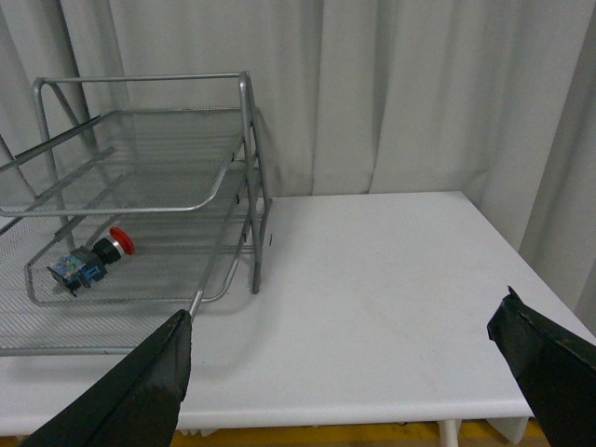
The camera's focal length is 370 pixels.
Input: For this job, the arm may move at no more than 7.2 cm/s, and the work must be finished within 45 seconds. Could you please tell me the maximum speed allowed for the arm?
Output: The arm may move at no more than 7.2 cm/s.
Input: How far is pixel x=358, y=121 to the rack at x=251, y=186? Use cm.
Output: 26.5
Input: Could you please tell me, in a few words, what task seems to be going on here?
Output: Possibly moving an item on or off a rack
Input: When you look at this picture and think about how far things are from the camera, which would you say is nearer, pixel x=144, y=413 or the rack at x=251, y=186?
Output: pixel x=144, y=413
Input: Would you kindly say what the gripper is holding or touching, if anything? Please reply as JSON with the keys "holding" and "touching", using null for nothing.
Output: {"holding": null, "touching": null}
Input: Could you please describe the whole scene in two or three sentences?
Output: A grey metal mesh rack with two levels stands on the left side of a white table, and a small dark item with a red end lies on its lower level. The rest of the tabletop is clear, with pale curtains hanging behind it. Two black gripper fingers are open at the bottom corners of the view.
